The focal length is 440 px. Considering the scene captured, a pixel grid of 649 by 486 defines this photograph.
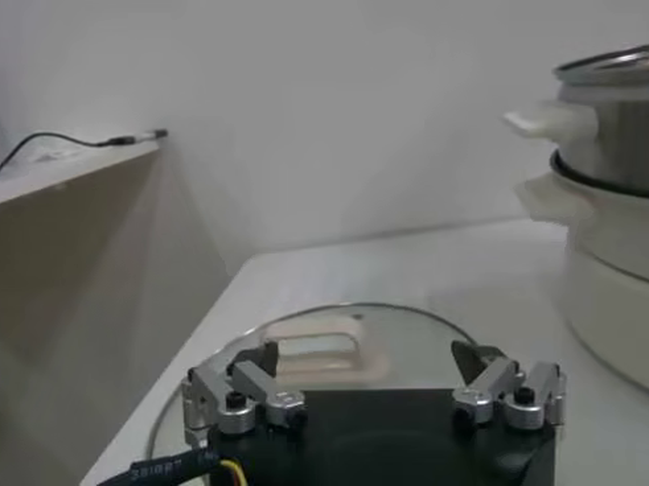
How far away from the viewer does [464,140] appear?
2.020 ft

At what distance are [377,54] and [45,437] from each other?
0.987 m

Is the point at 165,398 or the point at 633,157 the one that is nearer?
the point at 633,157

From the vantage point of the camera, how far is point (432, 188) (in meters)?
0.645

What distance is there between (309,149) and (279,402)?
52.6 centimetres

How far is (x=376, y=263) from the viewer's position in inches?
23.34

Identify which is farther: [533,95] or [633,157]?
[533,95]

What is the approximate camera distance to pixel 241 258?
2.385ft

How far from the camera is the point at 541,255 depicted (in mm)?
516

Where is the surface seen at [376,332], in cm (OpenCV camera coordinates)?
(5.2, 8.8, 42.9)

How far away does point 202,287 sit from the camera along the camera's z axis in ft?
2.471

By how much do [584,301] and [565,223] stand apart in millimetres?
71

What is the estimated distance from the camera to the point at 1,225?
0.757 meters

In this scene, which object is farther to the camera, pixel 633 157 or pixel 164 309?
pixel 164 309

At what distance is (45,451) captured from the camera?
36.75 inches

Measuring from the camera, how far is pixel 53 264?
77.1 cm

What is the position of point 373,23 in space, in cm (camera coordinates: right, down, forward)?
(6.6, -29.5, 58.0)

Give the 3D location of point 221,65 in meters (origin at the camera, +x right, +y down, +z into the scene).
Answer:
(-0.147, -0.254, 0.629)

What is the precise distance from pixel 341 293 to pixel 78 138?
1.632 feet

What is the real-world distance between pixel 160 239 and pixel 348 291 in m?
0.368

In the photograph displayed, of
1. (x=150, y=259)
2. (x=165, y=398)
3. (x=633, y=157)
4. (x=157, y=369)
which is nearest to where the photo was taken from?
(x=633, y=157)

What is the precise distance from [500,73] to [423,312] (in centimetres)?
35.8

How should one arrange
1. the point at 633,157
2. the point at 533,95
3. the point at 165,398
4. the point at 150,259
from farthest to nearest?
the point at 150,259 → the point at 533,95 → the point at 165,398 → the point at 633,157
